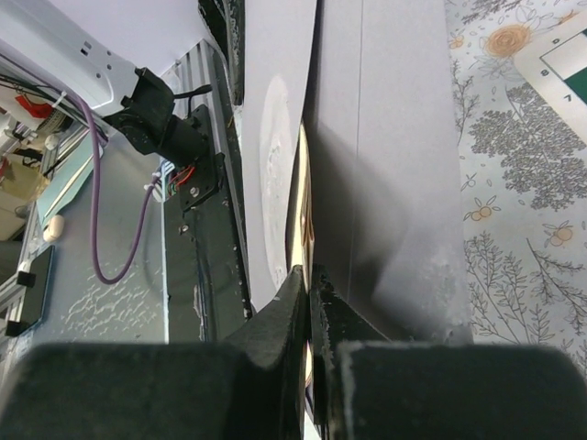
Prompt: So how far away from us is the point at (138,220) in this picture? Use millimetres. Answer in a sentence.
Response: In camera coordinates, the point at (138,220) has a depth of 658 mm.

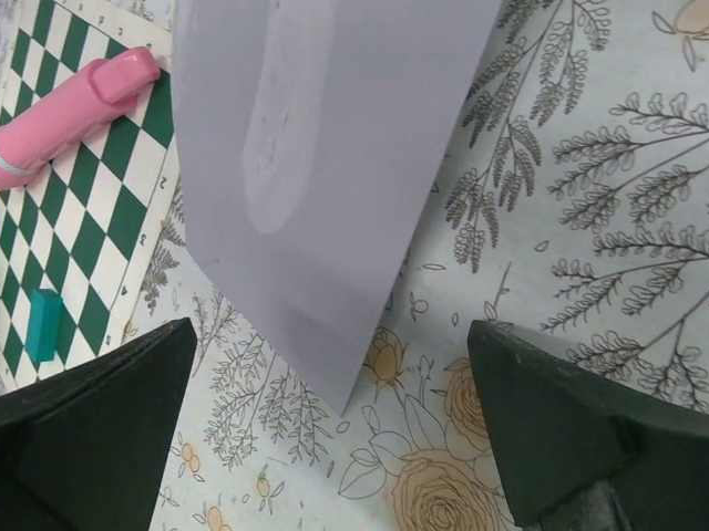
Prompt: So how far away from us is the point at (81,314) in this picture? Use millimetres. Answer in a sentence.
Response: In camera coordinates, the point at (81,314) has a depth of 321 mm.

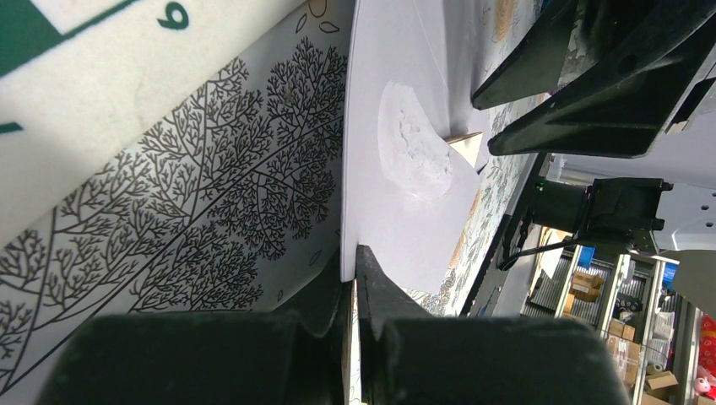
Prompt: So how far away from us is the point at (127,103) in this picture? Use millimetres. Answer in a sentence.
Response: In camera coordinates, the point at (127,103) has a depth of 71 mm.

